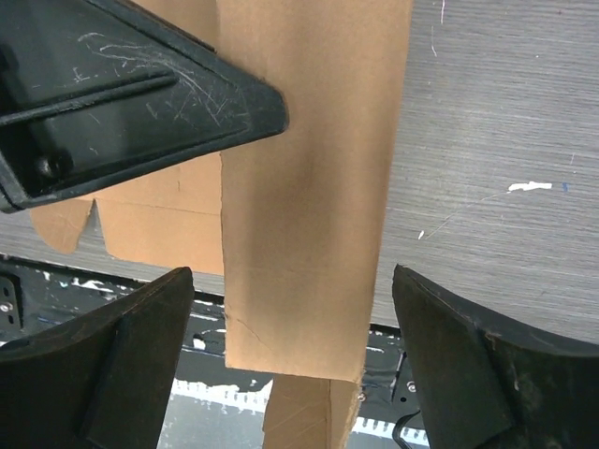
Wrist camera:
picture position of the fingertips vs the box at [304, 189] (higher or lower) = lower
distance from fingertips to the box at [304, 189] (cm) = 4.0
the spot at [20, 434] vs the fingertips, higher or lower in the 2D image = lower
